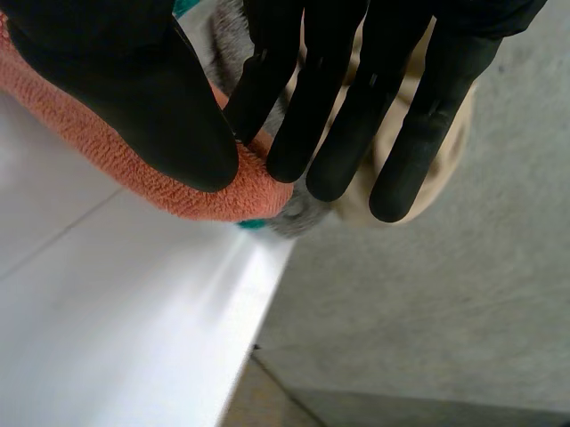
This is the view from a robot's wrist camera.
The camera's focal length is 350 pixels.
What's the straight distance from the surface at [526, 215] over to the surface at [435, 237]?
16.5cm.
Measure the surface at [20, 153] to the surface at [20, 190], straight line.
1.8cm.
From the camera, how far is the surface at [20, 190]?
15.4cm.
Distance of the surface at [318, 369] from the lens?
111.1cm.
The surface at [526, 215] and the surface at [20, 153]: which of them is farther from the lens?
The surface at [526, 215].
